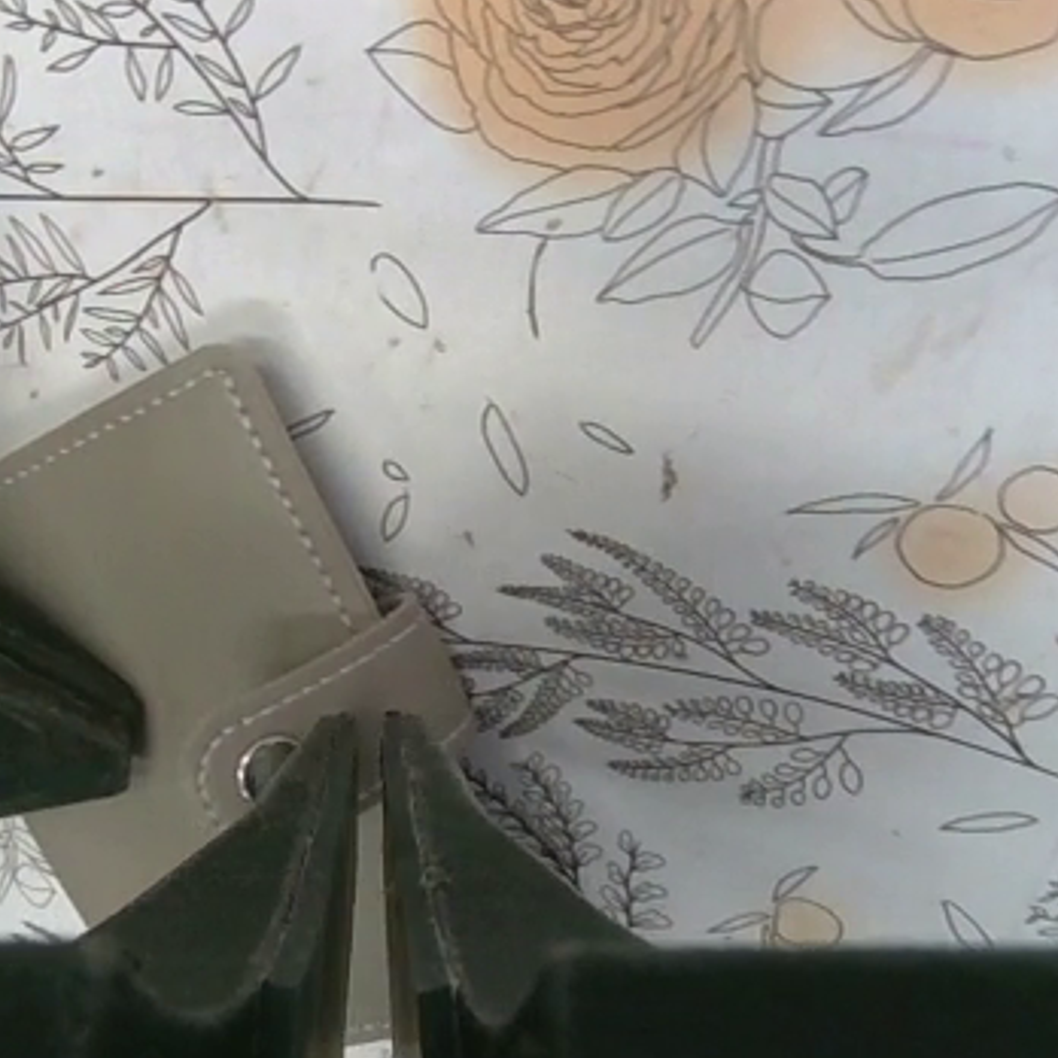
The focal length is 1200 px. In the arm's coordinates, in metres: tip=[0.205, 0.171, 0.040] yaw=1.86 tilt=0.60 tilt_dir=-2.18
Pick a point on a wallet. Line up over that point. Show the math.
Wallet: at (165, 527)
Going straight down, the gripper lands at: (408, 695)
Offset right in the picture ≈ -0.037 m
Offset up in the picture ≈ 0.018 m
Picture right, in the arm's axes = (cos(yaw), sin(yaw)) = (cos(1.86), sin(1.86)) = (-0.285, 0.958)
Picture up, in the arm's axes = (-sin(yaw), cos(yaw)) = (-0.958, -0.285)
Move = offset right · picture right + offset up · picture up = -0.037 · (-0.285, 0.958) + 0.018 · (-0.958, -0.285) = (-0.007, -0.041) m
Goal = tip + move = (0.205, 0.171) + (-0.007, -0.041) = (0.198, 0.130) m
Distance to move = √((-0.007)² + (-0.041)²) = 0.042 m
Lined up to begin with (within 0.02 m)? 0.042 ≥ 0.02, so no
